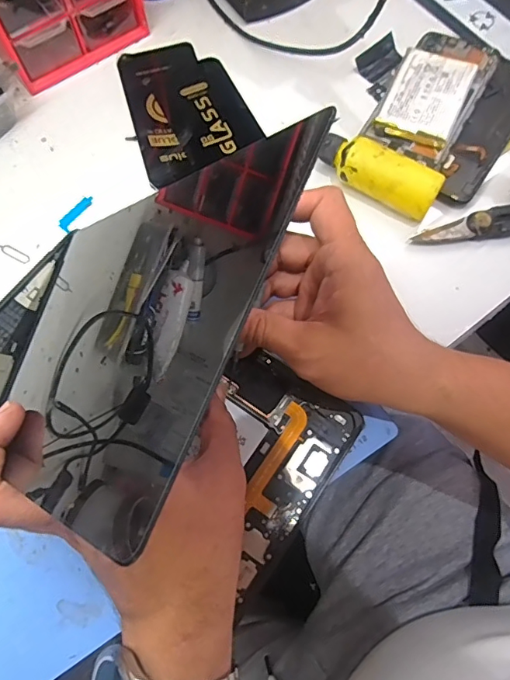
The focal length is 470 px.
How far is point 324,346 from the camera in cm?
26.1

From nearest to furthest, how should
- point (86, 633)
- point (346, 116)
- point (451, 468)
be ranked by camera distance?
1. point (86, 633)
2. point (346, 116)
3. point (451, 468)

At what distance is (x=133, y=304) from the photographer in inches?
18.24

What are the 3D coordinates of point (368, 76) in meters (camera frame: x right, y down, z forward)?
(0.103, -0.234, 0.431)

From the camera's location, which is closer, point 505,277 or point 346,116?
point 505,277

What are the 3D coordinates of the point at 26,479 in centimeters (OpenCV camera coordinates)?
(-10.2, 6.3, 21.0)

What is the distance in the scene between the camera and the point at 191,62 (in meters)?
0.439

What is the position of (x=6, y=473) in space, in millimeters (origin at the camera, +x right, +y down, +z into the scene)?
(-108, 59, 207)

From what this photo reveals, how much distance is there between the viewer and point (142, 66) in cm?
43.8

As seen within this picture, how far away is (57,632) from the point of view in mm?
266

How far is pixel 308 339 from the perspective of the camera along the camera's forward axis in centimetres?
26.7

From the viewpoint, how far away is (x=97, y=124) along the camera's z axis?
0.413 m

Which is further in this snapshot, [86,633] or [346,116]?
[346,116]

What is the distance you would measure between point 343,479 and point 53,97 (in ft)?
1.489

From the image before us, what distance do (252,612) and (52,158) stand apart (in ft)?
1.587

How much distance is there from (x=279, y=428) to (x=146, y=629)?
5.37 inches

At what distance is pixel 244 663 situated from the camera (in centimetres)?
43.9

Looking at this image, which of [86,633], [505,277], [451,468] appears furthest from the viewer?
[451,468]

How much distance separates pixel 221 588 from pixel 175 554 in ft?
0.102

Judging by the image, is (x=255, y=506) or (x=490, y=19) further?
(x=490, y=19)

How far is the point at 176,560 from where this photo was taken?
0.222 metres

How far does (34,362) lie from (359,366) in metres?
0.271

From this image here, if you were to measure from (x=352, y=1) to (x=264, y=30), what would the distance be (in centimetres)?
8.8
